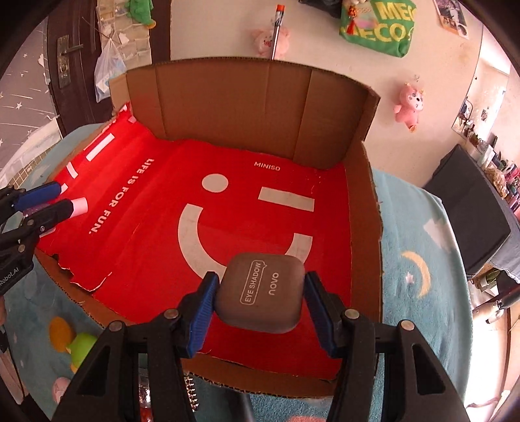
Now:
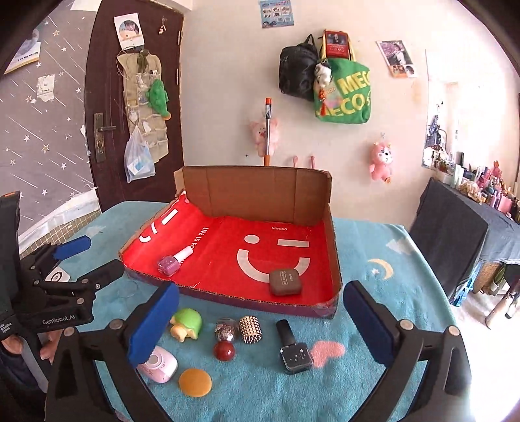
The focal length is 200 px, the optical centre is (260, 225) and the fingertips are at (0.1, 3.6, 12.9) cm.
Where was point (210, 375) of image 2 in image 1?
out of view
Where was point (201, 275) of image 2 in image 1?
[115, 259]
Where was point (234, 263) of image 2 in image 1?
[171, 234]
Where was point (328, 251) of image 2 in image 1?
[350, 230]
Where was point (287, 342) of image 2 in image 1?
[241, 420]
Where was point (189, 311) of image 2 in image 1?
[86, 342]
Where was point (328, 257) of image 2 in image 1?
[349, 243]
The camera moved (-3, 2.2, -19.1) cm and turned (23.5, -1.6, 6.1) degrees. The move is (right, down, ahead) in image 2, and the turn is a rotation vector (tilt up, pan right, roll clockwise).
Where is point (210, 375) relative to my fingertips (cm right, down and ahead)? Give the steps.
Match in image 1: out of view, so can't triangulate
Depth by eye ≈ 18.1 cm
Right of the camera ≈ -5.9 cm
Down from the camera ≈ 17.8 cm
From the fingertips = (right, down, depth) - fingertips = (-5.9, 17.8, 18.1) - (0.1, 3.6, 12.9) = (-6.0, 14.2, 5.2) cm
Would the fingertips close on that exact spot? no
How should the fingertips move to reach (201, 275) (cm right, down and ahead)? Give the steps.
Match in image 1: (115, 259)
Lens distortion: noticeable, but triangulation still works here
With the camera's turn undone = (115, 259) rotated by (-23.5, 1.6, -6.1) degrees = (106, 373)
Parallax in y = 373 - 275 = 98 px
Pixels from centre = 373 - 225 = 148 px
Depth = (focal length * move down - pixels from centre * move ahead) / parallax = (200 * 2.2 - 148 * (-19.1)) / 98 = (440 - (-2826.8)) / 98 = 3266.8 / 98 = 33.3 cm
Right of the camera ≈ -10.4 cm
Down from the camera ≈ 8.9 cm
From the fingertips = (right, down, depth) - fingertips = (-10.4, 8.9, 33.3) - (0.1, 3.6, 12.9) = (-10.5, 5.3, 20.4) cm
Would the fingertips close on that exact spot? no
